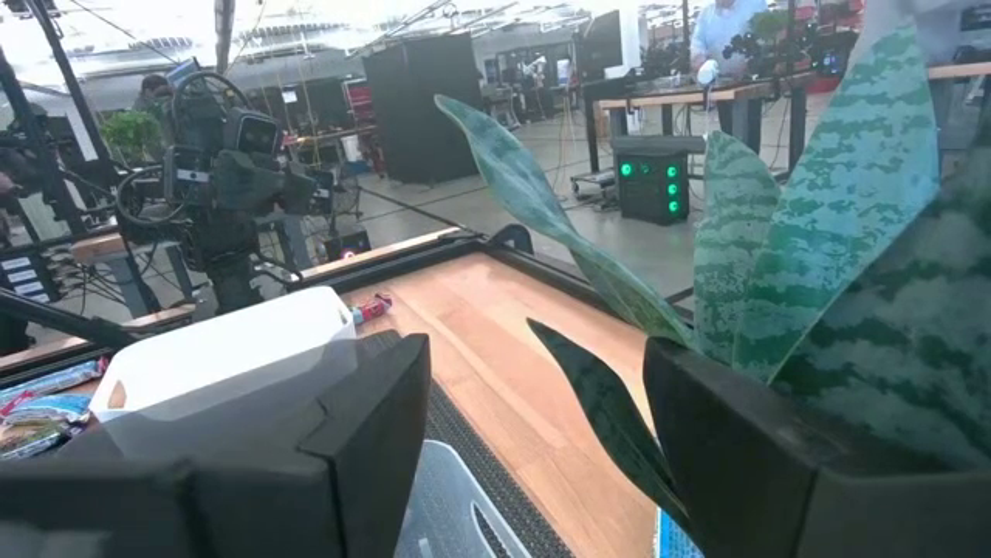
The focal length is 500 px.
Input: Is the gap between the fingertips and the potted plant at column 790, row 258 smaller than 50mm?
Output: Nope
